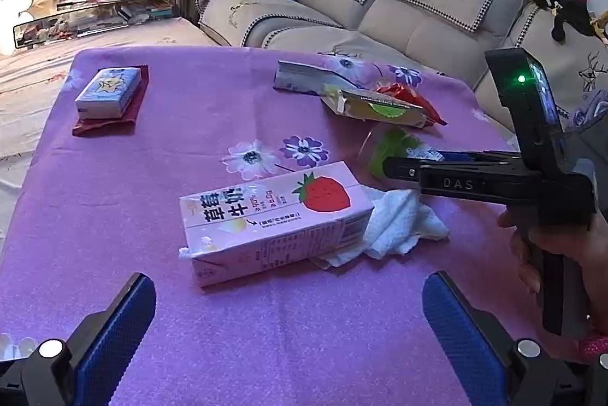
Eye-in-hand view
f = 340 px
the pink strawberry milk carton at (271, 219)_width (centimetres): 5.9
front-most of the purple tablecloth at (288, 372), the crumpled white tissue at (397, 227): purple tablecloth
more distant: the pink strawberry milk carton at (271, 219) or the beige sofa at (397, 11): beige sofa
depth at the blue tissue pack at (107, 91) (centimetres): 30.6
